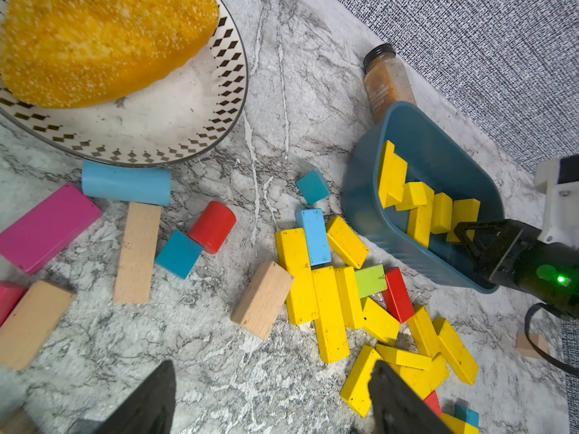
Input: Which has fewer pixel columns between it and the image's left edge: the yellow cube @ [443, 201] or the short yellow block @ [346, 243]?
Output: the short yellow block
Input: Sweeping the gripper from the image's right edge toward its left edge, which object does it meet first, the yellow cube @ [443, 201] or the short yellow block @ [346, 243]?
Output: the yellow cube
